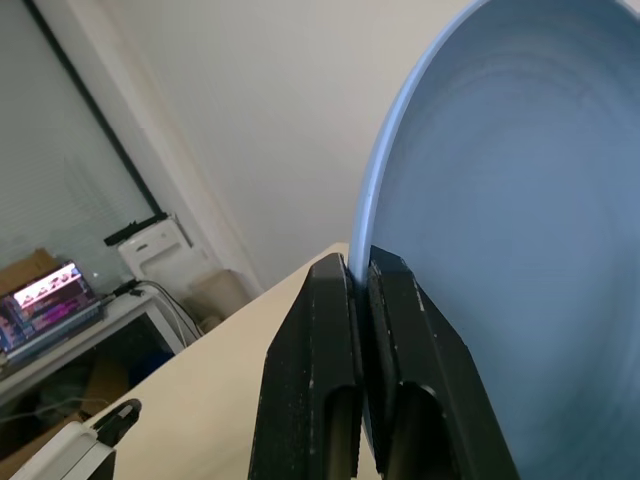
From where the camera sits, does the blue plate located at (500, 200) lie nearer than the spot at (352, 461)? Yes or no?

No.

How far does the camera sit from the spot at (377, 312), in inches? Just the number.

2.9

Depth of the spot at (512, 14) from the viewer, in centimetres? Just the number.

11.8

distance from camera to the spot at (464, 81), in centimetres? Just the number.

11.9

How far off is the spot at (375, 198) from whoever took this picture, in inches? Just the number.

3.3

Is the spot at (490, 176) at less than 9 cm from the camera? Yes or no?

No.

